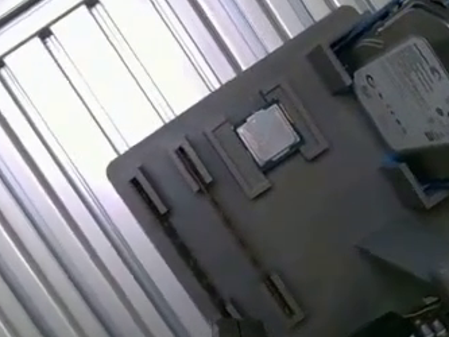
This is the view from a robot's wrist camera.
### is the processor chip at pixel (268, 135) over 2 inches wide
A) Yes
B) No
B

### Compute the depth of the processor chip at pixel (268, 135) in camera coordinates.
A) 21.0 inches
B) 13.9 inches
B

